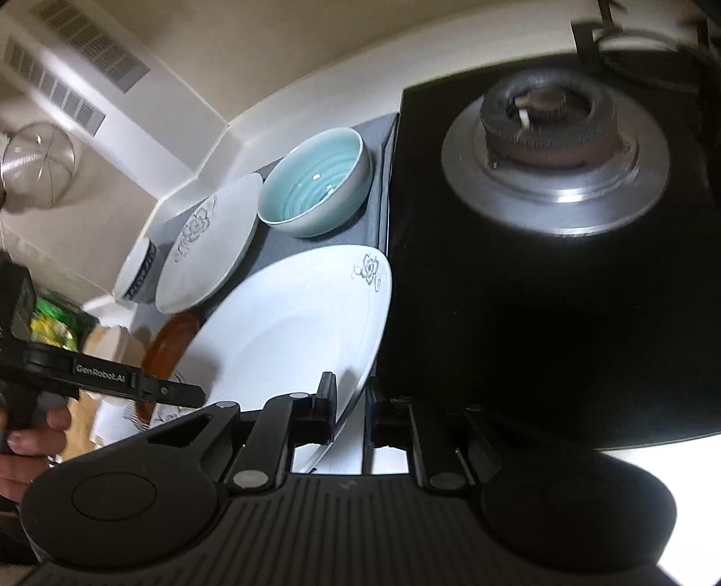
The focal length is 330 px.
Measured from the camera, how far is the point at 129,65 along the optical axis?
0.370 metres

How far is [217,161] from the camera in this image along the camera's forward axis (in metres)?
0.540

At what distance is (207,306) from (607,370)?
1.234 ft

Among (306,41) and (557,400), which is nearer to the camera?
(557,400)

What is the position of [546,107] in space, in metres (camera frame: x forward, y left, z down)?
(0.184, -0.143, -0.142)

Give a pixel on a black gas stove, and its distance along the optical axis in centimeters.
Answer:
(540, 270), 18.4 centimeters

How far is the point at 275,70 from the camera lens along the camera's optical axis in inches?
17.57

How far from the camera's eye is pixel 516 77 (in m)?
0.217

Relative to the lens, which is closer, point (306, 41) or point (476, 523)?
point (476, 523)

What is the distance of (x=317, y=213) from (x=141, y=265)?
339 mm

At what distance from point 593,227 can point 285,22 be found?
0.481 meters

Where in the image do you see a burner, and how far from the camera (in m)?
(549, 126), 0.188 m

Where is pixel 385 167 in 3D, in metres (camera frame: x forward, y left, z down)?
(0.295, -0.033, -0.125)

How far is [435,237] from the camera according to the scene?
0.781ft

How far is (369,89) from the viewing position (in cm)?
41.6

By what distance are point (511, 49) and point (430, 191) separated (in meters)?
0.267

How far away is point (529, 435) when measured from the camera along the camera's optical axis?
0.068 metres

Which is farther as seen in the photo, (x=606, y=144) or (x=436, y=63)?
(x=436, y=63)

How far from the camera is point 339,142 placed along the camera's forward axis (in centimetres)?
30.2
